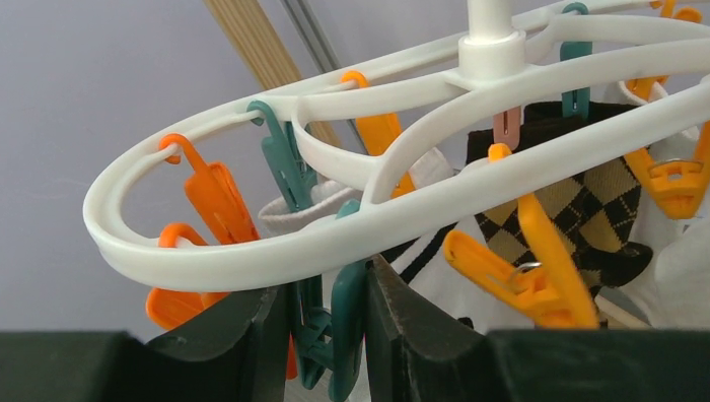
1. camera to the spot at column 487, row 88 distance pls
15.9 cm
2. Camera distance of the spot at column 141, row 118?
62.1 cm
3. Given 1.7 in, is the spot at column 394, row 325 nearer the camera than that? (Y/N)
N
